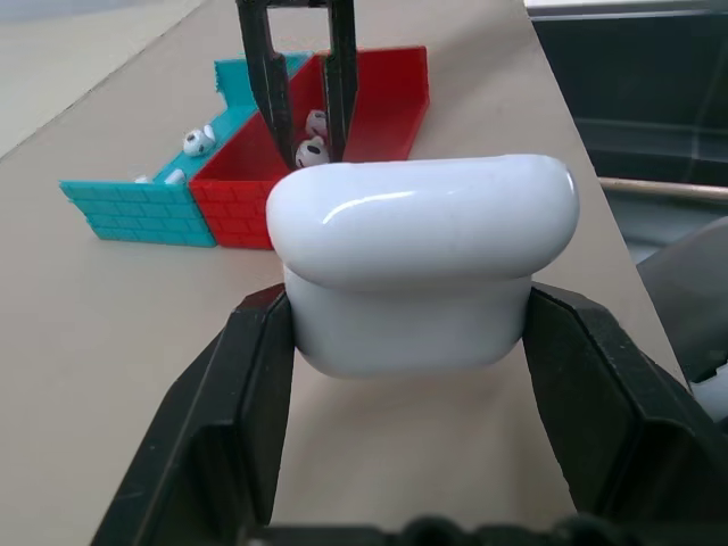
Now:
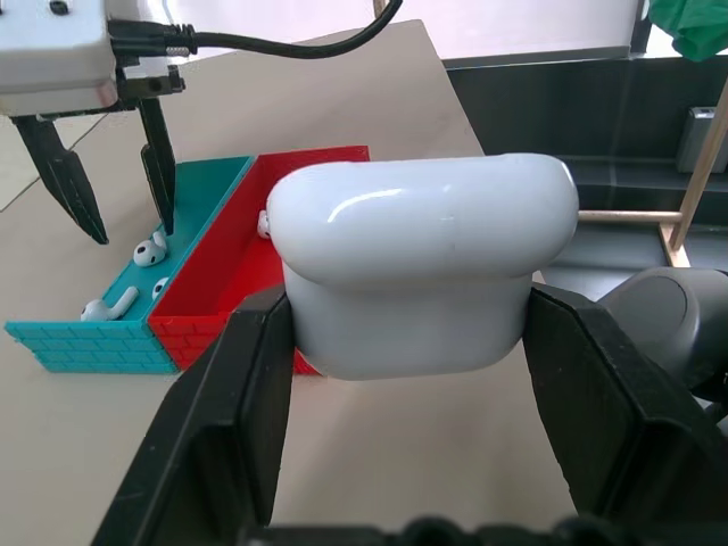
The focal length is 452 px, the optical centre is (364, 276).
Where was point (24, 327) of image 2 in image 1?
[77, 186]
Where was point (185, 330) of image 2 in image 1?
[224, 195]
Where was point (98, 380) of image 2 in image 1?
[141, 248]
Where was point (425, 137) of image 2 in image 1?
[490, 54]
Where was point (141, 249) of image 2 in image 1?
[191, 137]
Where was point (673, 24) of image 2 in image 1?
out of view
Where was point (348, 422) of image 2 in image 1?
hidden
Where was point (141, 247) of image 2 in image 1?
[191, 135]
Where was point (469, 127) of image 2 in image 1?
[539, 47]
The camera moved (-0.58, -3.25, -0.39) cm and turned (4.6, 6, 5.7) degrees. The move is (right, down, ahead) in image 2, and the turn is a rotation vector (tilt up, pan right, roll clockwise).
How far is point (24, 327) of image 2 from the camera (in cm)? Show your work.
In image 1: (77, 186)
Lens distortion: small
Without the rotation = (77, 186) rotated by (-4.6, -6, -5.7) degrees = (3, 251)
Shift in y = 251 - 327 = -76 px
Pixels from centre = 251 - 276 = -25 px
Depth = (focal length * move down - pixels from centre * move ahead) / shift = (452 * (-3.25) - (-25) * (-0.39)) / (-76) = (-1469 - 9.75) / (-76) = -1478.75 / (-76) = 19.5 cm
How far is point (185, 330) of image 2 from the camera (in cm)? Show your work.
In image 1: (224, 195)
Lens distortion: small
Without the rotation = (224, 195) rotated by (-4.6, -6, -5.7) degrees = (166, 247)
Shift in y = 247 - 330 = -83 px
Pixels from centre = 247 - 276 = -29 px
Depth = (focal length * move down - pixels from centre * move ahead) / shift = (452 * (-3.25) - (-29) * (-0.39)) / (-83) = (-1469 - 11.31) / (-83) = -1480.31 / (-83) = 17.8 cm
